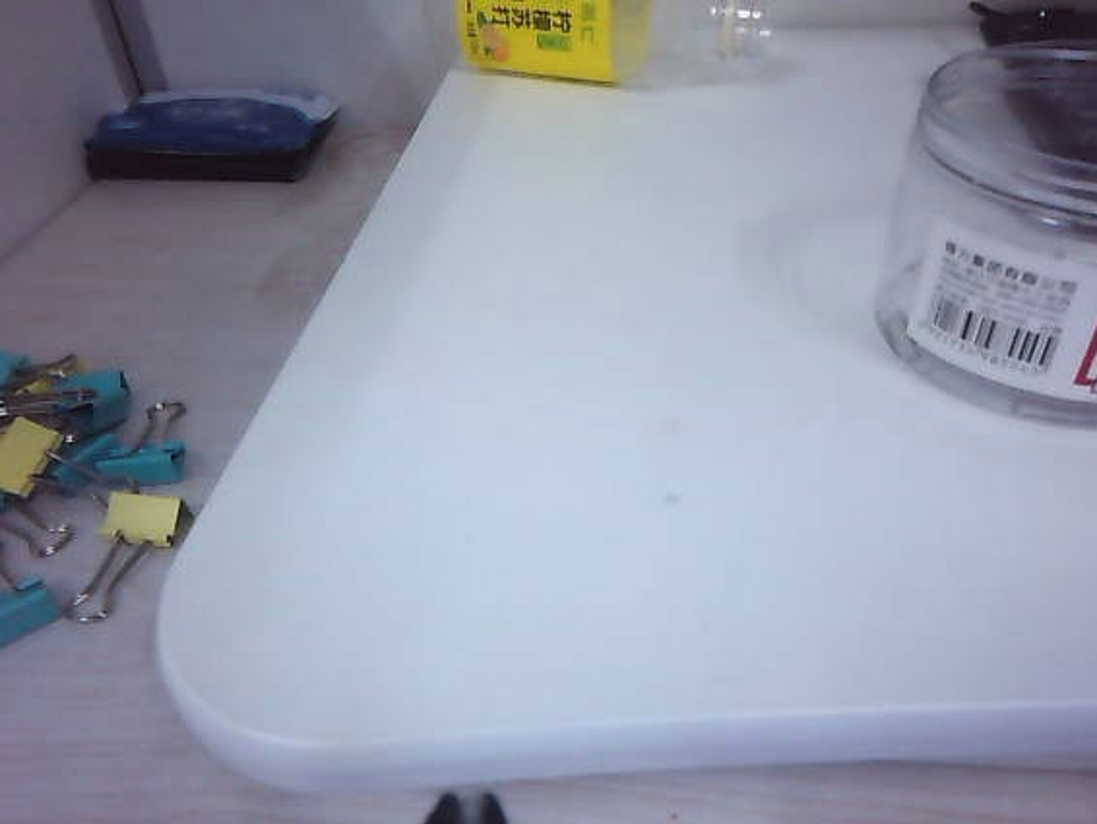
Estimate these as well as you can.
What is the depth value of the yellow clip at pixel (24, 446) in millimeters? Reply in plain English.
The camera is 304 mm from the yellow clip at pixel (24, 446).
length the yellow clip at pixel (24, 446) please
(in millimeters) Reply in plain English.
My estimate is 27 mm.
